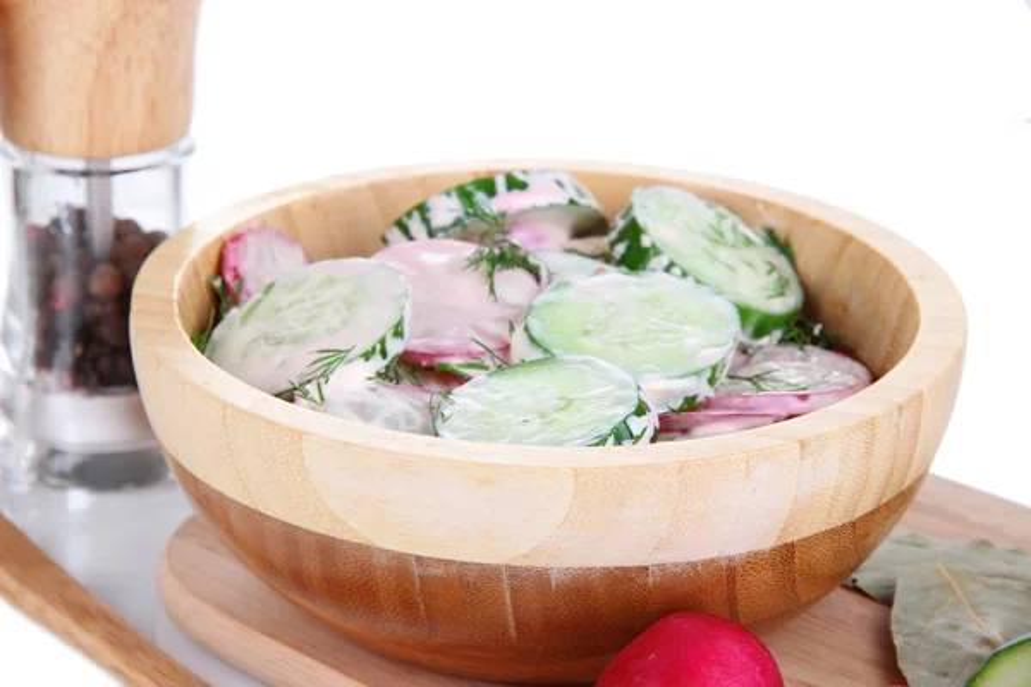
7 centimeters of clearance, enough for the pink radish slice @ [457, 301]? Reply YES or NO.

YES

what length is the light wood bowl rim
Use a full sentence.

The true length of the light wood bowl rim, not its pixel size, is 17.0 centimeters.

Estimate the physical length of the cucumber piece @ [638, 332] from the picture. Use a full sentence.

The object referred to as the cucumber piece @ [638, 332] is roughly 4.4 centimeters long.

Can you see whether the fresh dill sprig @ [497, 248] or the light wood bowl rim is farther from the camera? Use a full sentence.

Measured from the camera, the farther of the fresh dill sprig @ [497, 248] and the light wood bowl rim is the fresh dill sprig.

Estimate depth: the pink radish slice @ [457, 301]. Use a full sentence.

The distance from the camera to the pink radish slice @ [457, 301] is 52.7 centimeters.

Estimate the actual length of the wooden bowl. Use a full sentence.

Lengthwise, the wooden bowl comes in at around 14.8 centimeters.

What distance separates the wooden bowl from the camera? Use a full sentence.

Judging by eye, the wooden bowl is 44.5 centimeters from the camera.

